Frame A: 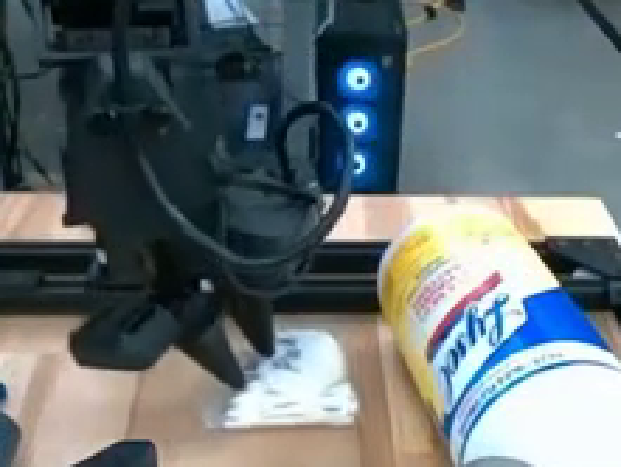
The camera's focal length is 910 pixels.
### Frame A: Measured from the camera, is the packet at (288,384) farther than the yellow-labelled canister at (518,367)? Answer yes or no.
Yes

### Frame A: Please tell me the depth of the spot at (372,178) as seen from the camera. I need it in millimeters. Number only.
2477

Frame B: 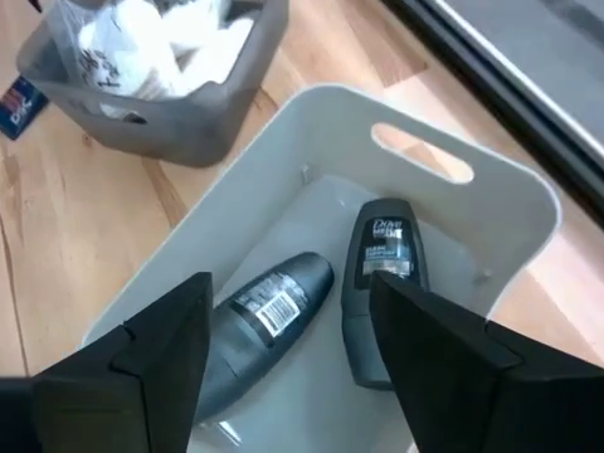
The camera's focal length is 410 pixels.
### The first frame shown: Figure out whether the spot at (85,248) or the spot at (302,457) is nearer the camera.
spot at (302,457)

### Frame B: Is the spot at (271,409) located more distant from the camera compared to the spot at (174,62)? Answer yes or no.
No

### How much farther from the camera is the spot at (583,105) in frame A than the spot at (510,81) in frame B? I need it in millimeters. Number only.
3172

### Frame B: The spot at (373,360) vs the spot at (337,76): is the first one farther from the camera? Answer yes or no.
No

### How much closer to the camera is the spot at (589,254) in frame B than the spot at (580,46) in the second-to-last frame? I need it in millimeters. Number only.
3793

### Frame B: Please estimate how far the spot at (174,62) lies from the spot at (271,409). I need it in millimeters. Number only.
234

